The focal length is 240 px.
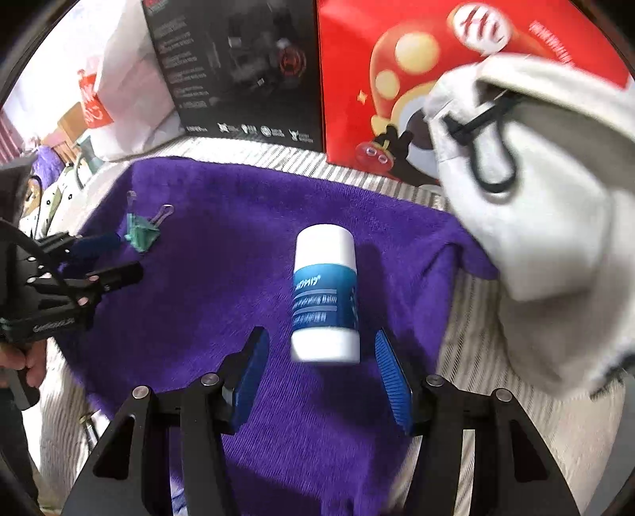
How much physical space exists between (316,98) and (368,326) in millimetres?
189

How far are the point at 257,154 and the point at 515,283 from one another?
0.837 ft

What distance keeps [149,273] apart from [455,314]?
9.62 inches

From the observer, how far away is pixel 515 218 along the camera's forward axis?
0.246 feet

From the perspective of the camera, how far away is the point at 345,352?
0.110m

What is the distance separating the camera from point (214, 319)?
0.502ft

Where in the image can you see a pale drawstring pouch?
[535,198]

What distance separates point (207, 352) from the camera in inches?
5.63

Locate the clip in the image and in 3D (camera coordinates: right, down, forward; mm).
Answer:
(141, 234), at (-161, -31, 172)

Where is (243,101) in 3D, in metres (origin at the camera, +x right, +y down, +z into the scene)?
(-0.081, -0.173, 0.198)

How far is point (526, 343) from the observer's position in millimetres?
107

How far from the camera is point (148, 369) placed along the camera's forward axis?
13.6 centimetres

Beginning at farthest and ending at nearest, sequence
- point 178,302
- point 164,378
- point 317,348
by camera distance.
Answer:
1. point 178,302
2. point 164,378
3. point 317,348

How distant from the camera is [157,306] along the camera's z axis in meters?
0.158

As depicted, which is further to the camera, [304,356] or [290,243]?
[290,243]

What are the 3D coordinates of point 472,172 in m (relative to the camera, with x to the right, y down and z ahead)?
(0.064, -0.042, 0.084)

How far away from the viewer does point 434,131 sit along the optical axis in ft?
0.378

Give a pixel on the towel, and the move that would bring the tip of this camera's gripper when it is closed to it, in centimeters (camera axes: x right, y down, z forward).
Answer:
(198, 298), offset (-9.2, -1.6, 3.1)

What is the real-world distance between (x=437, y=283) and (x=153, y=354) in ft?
0.653

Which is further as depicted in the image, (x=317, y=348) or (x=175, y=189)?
(x=175, y=189)
